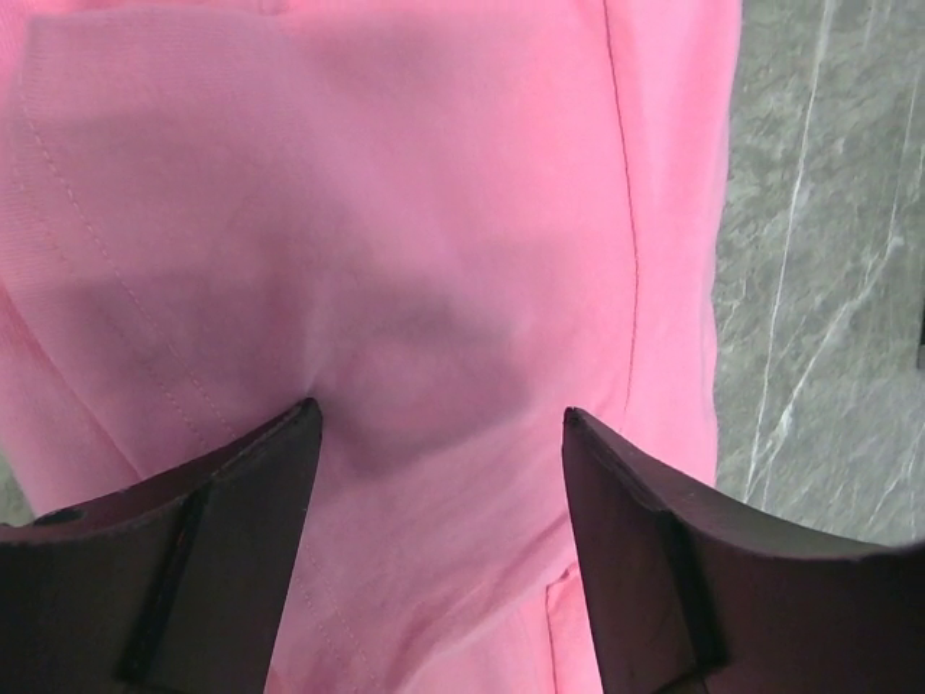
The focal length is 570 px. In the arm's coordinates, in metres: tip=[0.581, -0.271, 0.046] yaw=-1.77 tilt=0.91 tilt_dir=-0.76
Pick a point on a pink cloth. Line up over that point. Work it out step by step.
Pink cloth: pixel (431, 217)
Where the gripper would land: (409, 405)
Gap right in the image ≈ 0.007 m
Gap up in the image ≈ 0.053 m
Image right, in the arm's axes = (cos(yaw), sin(yaw)) = (cos(-1.77), sin(-1.77)) = (-0.198, -0.980)
Image up, in the arm's axes = (-sin(yaw), cos(yaw)) = (0.980, -0.198)
Move = gap right × image right + gap up × image up = 0.007 × (-0.198, -0.980) + 0.053 × (0.980, -0.198) = (0.051, -0.017) m
New position = tip + move = (0.581, -0.271) + (0.051, -0.017) = (0.632, -0.288) m
Length of the move = √(0.051² + (-0.017)²) = 0.054 m
Lined up before the move (within 0.02 m)? 0.054 ≥ 0.02, so no
